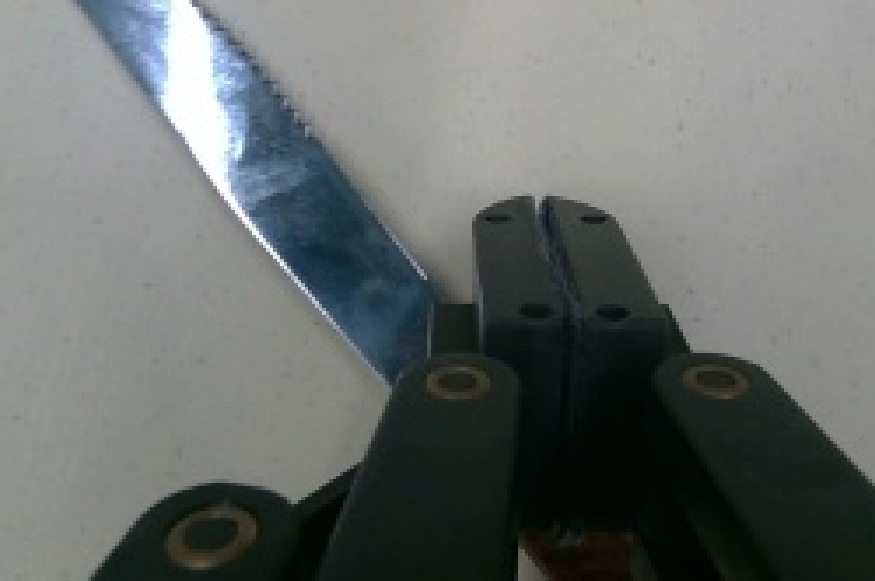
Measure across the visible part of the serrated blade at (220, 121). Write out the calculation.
Physical size ≈ 1.4 cm
Edge pixels: (190, 145), (270, 82)
Size in pixels = √((270 − 190)² + (145 − 82)²) = 102 px
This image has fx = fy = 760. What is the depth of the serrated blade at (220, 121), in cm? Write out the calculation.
Depth = focal length × physical size / size in pixels = 760 × 1.4 / 102 = 10.4 cm
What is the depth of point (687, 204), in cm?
11.2
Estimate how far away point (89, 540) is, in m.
0.110
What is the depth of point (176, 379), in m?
0.110
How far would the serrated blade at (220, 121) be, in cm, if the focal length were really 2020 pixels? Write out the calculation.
Depth = focal length × physical size / size in pixels = 2020 × 1.4 / 102 = 27.7 cm
